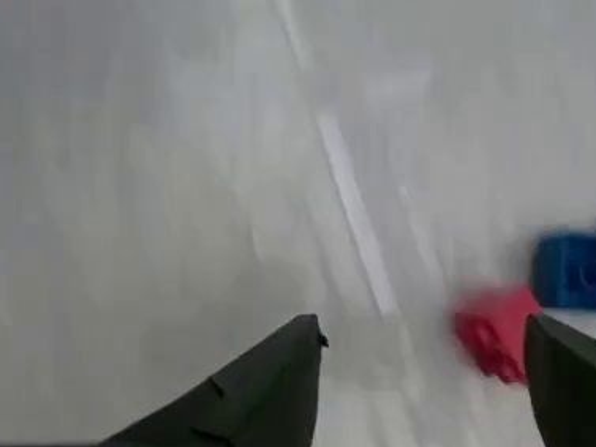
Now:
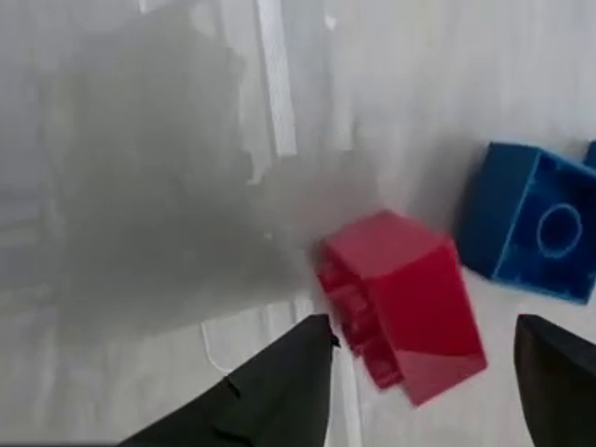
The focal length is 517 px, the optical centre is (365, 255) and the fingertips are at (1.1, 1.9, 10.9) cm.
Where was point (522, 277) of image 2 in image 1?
[579, 304]
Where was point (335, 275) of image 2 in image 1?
[466, 328]
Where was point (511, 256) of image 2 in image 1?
[569, 295]
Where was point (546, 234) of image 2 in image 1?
[587, 278]
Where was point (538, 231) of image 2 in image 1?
[581, 278]
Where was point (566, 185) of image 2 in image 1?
[591, 248]
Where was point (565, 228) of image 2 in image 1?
out of view
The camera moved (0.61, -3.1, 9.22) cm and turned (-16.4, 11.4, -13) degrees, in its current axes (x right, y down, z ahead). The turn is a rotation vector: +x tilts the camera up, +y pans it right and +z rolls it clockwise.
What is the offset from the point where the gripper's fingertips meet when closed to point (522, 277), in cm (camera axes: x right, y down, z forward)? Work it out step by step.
Match in image 1: (579, 304)
Lens distortion: small
Without the rotation = (579, 304) rotated by (16.4, -11.4, 13) degrees = (468, 190)
Parallax in y = 190 - 277 = -87 px
Pixels from centre = 190 - 255 = -65 px
Depth = (focal length · move down - pixels from centre · move ahead) / parallax = (517 · (-3.1) - (-65) · 9.22) / (-87) = (-1602.7 - (-599.3)) / (-87) = -1003.4 / (-87) = 11.5 cm
Right of the camera = (x - centre x) · depth / focal length = (522 - 365) · 11.5 / 517 = 3.5 cm
Down from the camera = (y - centre y) · depth / focal length = (277 - 255) · 11.5 / 517 = 0.5 cm
From the fingertips = (right, down, depth) - fingertips = (3.5, 0.5, 11.5) - (1.1, 1.9, 10.9) = (2.4, -1.4, 0.6) cm
Between the fingers? maybe
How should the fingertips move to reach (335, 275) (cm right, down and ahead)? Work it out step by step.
Match in image 1: (466, 328)
Lens distortion: small
Without the rotation = (466, 328) rotated by (16.4, -11.4, 13) degrees = (360, 189)
Parallax in y = 189 - 275 = -86 px
Pixels from centre = 189 - 255 = -66 px
Depth = (focal length · move down - pixels from centre · move ahead) / parallax = (517 · (-3.1) - (-66) · 9.22) / (-86) = (-1602.7 - (-608.52)) / (-86) = -994.18 / (-86) = 11.6 cm
Right of the camera = (x - centre x) · depth / focal length = (335 - 365) · 11.6 / 517 = -0.7 cm
Down from the camera = (y - centre y) · depth / focal length = (275 - 255) · 11.6 / 517 = 0.4 cm
From the fingertips = (right, down, depth) - fingertips = (-0.7, 0.4, 11.6) - (1.1, 1.9, 10.9) = (-1.8, -1.5, 0.7) cm
Between the fingers? maybe
